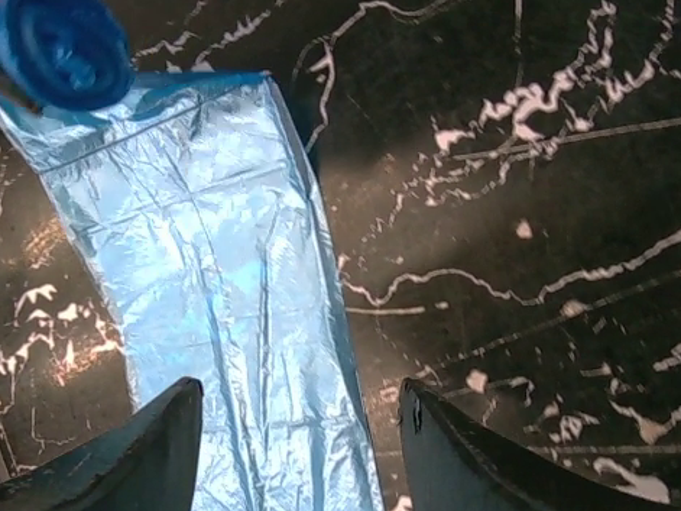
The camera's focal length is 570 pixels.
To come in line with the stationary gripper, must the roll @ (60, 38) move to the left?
no

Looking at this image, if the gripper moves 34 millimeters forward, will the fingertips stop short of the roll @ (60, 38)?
yes

